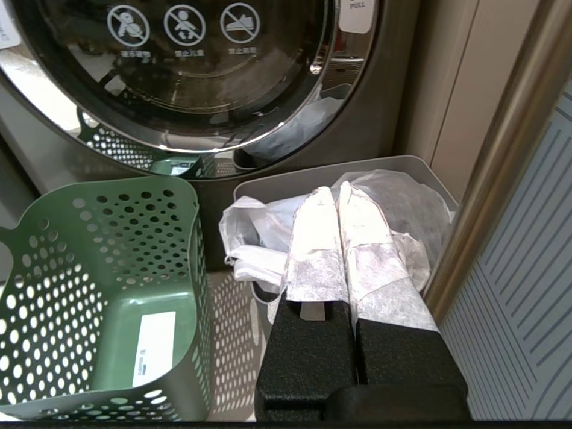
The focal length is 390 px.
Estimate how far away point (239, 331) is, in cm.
80.9
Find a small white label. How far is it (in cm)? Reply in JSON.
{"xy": [156, 328], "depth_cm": 80.7}
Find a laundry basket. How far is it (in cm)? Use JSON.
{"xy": [87, 348], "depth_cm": 73.2}
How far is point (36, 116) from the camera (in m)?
0.588
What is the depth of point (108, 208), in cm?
70.6
